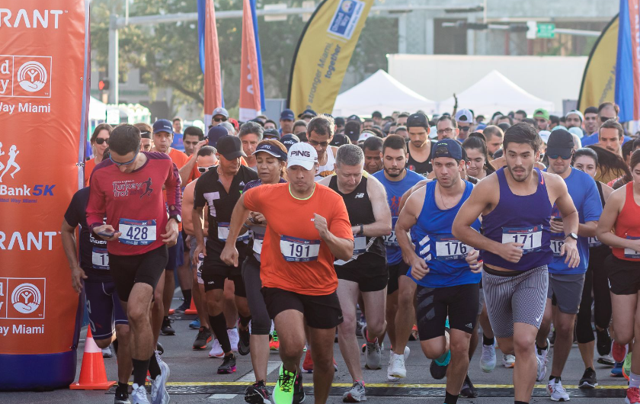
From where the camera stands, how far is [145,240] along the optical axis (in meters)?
15.7

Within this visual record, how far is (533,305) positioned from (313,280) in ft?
4.97

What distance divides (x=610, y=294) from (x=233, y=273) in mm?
3385

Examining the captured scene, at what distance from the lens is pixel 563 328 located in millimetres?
16750

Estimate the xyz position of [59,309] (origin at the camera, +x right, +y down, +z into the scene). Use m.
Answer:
(-2.11, 0.87, 17.26)

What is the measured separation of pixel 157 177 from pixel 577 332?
13.0 feet

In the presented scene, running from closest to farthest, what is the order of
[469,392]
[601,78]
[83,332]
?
[469,392] < [83,332] < [601,78]

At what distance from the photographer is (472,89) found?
227 feet

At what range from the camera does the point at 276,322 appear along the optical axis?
1452cm

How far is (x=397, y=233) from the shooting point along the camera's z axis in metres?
15.6

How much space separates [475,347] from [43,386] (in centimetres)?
350

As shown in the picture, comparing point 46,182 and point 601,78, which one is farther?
point 601,78

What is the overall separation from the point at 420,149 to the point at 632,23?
48.2ft

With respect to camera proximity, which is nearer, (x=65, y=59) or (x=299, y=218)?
(x=299, y=218)

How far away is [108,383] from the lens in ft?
57.4

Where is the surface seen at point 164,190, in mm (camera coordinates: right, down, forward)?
(-1217, -87, 16727)

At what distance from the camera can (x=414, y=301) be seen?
63.5 ft

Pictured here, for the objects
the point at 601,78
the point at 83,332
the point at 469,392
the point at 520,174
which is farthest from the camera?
the point at 601,78

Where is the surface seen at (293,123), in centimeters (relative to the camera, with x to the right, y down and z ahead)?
(-37, -112, 3036)

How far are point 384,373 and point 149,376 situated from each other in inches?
97.2

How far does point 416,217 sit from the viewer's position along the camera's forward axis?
15.6 meters

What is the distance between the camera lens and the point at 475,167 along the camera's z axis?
20571mm

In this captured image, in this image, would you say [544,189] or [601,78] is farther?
[601,78]
